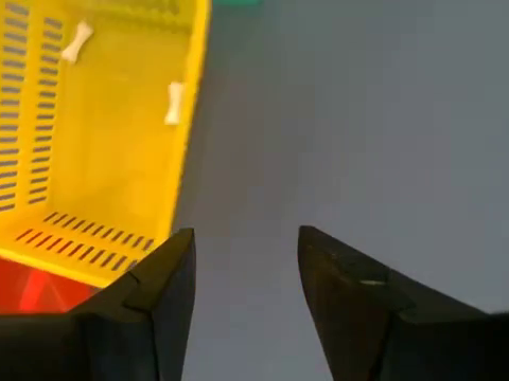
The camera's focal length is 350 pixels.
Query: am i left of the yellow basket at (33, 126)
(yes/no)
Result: No.
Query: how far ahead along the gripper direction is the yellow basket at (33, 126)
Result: Close to 115 millimetres.
